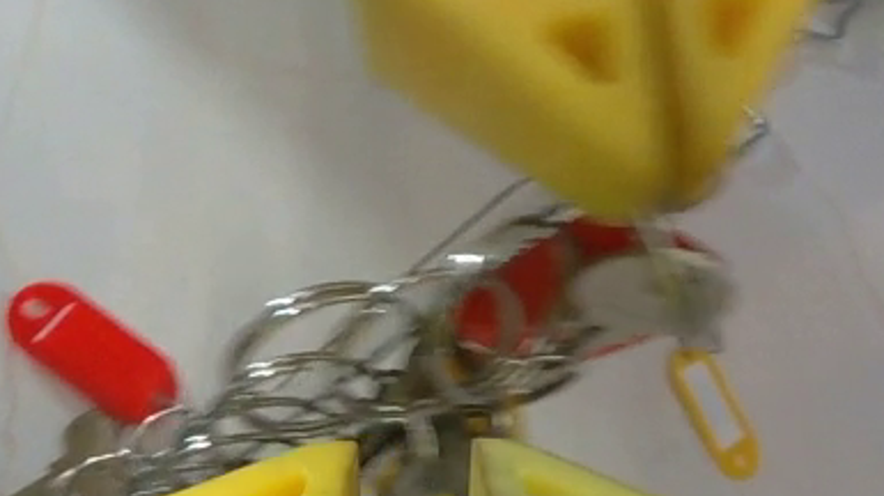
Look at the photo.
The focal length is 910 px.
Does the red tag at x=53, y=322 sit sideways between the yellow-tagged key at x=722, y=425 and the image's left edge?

yes

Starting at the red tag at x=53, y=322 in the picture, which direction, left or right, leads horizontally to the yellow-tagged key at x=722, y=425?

right

